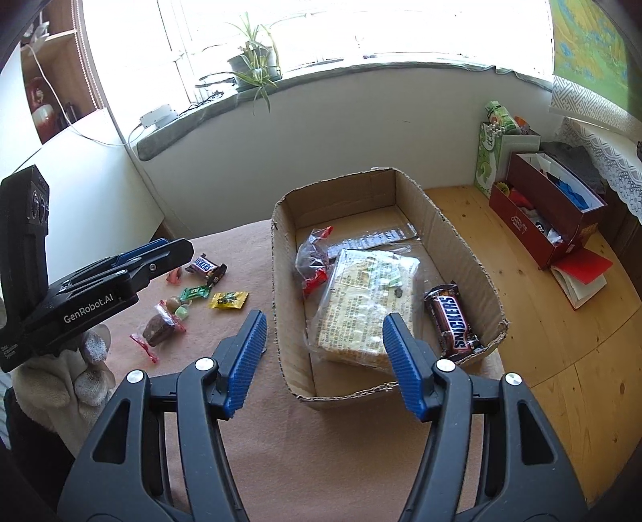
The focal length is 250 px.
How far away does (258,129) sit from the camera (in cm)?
62.3

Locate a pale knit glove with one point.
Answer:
(72, 386)

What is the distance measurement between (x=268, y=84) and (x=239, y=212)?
1.443 ft

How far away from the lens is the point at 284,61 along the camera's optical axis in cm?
102.4

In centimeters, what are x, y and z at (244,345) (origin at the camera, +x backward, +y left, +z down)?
(-8.7, 3.0, 3.5)

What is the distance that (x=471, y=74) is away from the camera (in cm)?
48.0

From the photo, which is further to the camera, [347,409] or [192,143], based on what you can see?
[192,143]

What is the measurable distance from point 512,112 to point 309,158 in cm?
71.6

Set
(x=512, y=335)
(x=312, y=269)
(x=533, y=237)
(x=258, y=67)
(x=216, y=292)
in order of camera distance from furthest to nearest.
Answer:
(x=533, y=237), (x=258, y=67), (x=512, y=335), (x=216, y=292), (x=312, y=269)

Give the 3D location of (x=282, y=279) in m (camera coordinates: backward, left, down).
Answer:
(-0.235, 0.039, 0.025)

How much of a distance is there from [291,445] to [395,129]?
74.5 centimetres

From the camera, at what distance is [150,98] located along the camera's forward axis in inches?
27.84

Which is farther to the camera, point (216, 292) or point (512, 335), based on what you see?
point (512, 335)

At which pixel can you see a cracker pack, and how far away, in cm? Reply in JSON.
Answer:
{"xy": [361, 305], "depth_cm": 19.9}

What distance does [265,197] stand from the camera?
782 mm

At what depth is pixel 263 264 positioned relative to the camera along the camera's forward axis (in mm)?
326

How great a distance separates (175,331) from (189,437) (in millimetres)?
292

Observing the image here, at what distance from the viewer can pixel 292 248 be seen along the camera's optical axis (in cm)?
30.5

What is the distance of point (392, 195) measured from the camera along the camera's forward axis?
1.100ft
